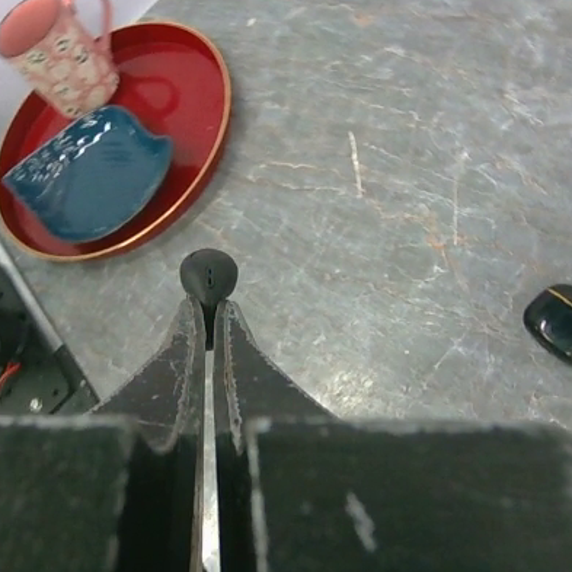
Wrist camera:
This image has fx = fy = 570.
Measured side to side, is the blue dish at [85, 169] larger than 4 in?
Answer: yes
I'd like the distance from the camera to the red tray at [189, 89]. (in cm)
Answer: 62.4 cm
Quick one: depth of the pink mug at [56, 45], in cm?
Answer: 58.2 cm
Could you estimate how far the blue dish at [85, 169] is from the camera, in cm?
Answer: 62.2 cm
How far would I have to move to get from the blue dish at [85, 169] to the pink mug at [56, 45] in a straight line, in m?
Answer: 0.131 m
